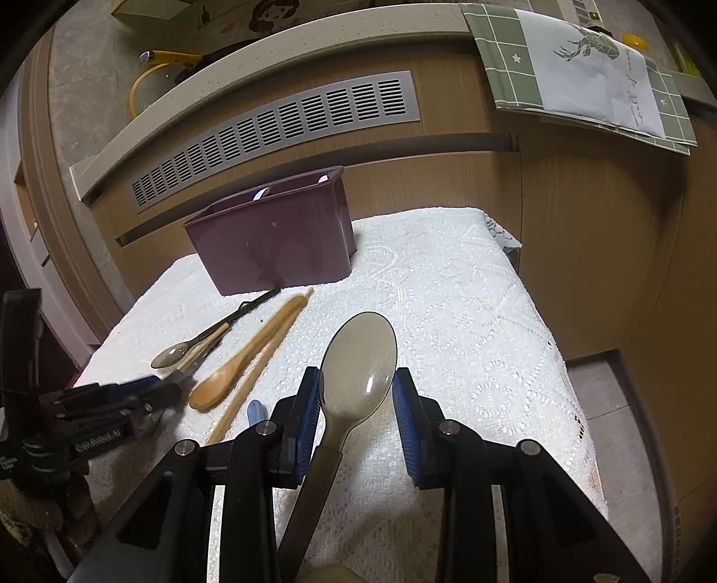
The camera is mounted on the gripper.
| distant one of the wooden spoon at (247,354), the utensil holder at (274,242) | utensil holder |
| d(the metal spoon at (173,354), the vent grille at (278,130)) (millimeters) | 339 |
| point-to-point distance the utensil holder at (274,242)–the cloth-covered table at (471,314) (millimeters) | 197 |
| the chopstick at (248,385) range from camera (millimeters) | 195 |
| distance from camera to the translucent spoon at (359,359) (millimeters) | 133 |
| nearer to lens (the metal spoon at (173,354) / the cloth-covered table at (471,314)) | cloth-covered table |
